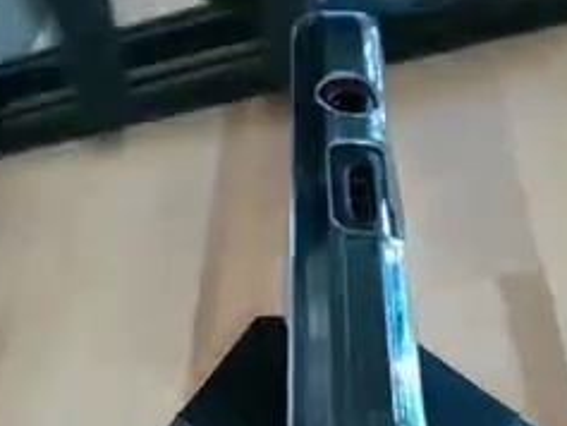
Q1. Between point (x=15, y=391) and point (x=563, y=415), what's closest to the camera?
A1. point (x=563, y=415)

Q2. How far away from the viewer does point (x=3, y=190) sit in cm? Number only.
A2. 42.2

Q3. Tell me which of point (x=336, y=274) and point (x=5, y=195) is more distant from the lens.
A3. point (x=5, y=195)

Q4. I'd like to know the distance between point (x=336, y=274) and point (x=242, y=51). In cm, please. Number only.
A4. 34.7

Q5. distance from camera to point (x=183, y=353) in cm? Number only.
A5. 30.7

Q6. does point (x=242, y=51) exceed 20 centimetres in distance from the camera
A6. yes

